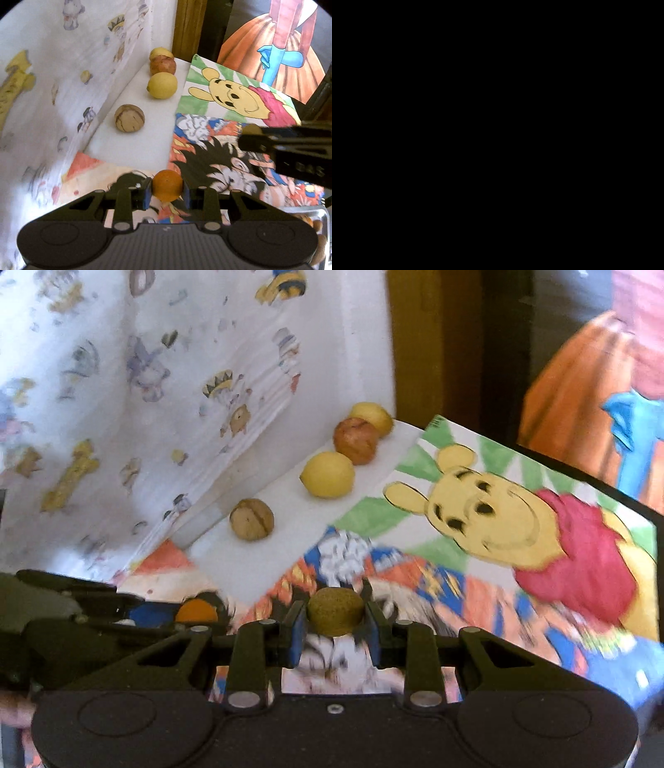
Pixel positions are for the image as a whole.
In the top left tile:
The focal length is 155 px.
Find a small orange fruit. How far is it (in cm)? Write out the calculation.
Pixel: (167, 186)
Edges: (168, 169), (168, 203)
Apparent span = 203 - 169 = 34 px
Real span ≈ 3.2 cm
Distance from the camera = focal length · real span / apparent span = 155 · 3.2 / 34 = 14.6 cm
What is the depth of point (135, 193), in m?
0.10
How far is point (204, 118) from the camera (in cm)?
27.3
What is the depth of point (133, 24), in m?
0.19
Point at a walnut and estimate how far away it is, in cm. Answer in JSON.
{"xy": [129, 118], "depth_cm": 22.8}
